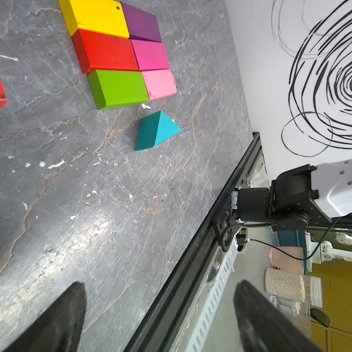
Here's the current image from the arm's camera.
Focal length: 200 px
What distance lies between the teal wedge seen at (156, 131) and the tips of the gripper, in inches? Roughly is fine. 6
